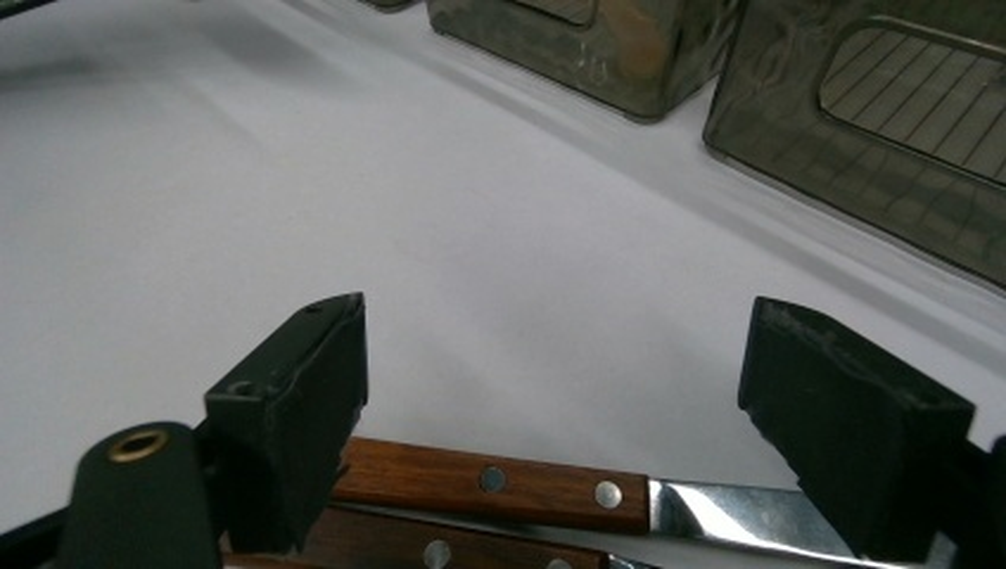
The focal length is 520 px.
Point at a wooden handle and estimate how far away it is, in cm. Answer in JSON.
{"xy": [404, 475], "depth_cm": 12.2}
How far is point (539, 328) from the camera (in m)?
0.157
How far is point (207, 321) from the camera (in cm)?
16.7
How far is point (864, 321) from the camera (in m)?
0.153
